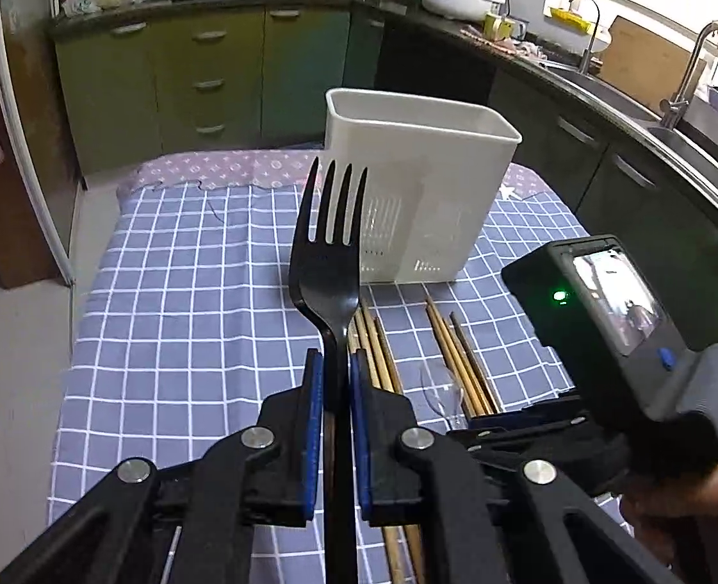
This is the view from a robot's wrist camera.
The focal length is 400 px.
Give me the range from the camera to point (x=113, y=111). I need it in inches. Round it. It's about 51 in away.
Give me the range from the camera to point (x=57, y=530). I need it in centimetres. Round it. Looks like 4 cm.
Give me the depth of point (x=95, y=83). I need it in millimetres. It's 1152 mm away.
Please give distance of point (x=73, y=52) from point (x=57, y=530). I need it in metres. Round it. About 1.70 m apart.
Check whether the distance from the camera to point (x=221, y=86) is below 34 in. no
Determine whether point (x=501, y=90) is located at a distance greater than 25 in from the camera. yes
